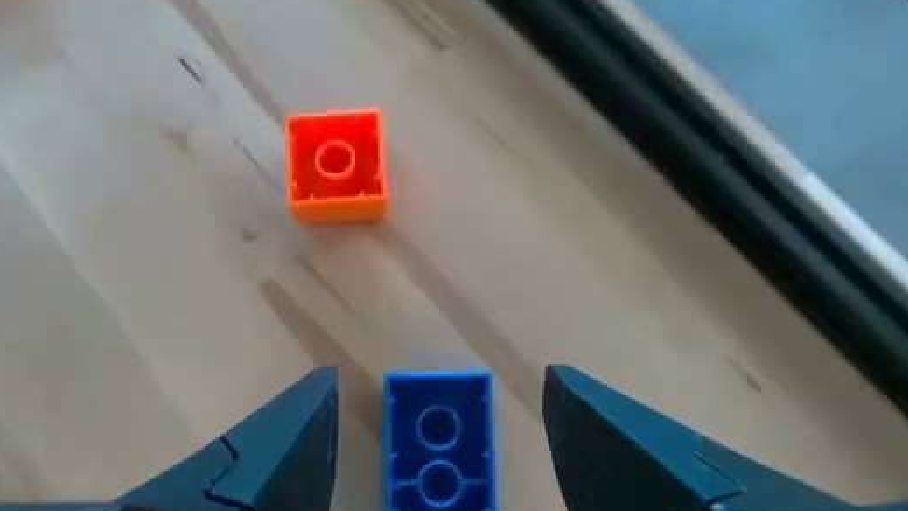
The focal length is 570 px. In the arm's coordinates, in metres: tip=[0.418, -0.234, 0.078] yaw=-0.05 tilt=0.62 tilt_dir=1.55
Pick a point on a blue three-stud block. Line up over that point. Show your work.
Blue three-stud block: at (438, 483)
Where the gripper would land: (433, 409)
Gap right in the picture ≈ 0.001 m
Gap up in the picture ≈ -0.021 m
Picture right, in the arm's axes = (cos(yaw), sin(yaw)) = (cos(-0.05), sin(-0.05)) = (0.999, -0.050)
Picture up, in the arm's axes = (-sin(yaw), cos(yaw)) = (0.050, 0.999)
Move = gap right * picture right + gap up * picture up = 0.001 * (0.999, -0.050) + (-0.021) * (0.050, 0.999) = (0.000, -0.021) m
New position = tip + move = (0.418, -0.234) + (0.000, -0.021) = (0.418, -0.255) m
Distance to move = sqrt(0.000^2 + (-0.021)^2) = 0.021 m
Lined up before the move (within 0.02 m)? 0.021 >= 0.02, so no
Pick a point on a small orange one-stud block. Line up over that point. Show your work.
Small orange one-stud block: at (333, 161)
Where the gripper would land: (433, 409)
Gap right in the picture ≈ -0.032 m
Gap up in the picture ≈ 0.079 m
Picture right, in the arm's axes = (cos(yaw), sin(yaw)) = (cos(-0.05), sin(-0.05)) = (0.999, -0.050)
Picture up, in the arm's axes = (-sin(yaw), cos(yaw)) = (0.050, 0.999)
Move = gap right * picture right + gap up * picture up = -0.032 * (0.999, -0.050) + 0.079 * (0.050, 0.999) = (-0.028, 0.081) m
New position = tip + move = (0.418, -0.234) + (-0.028, 0.081) = (0.390, -0.153) m
Distance to move = sqrt((-0.028)^2 + 0.081^2) = 0.086 m
Lined up before the move (within 0.02 m)? 0.086 >= 0.02, so no
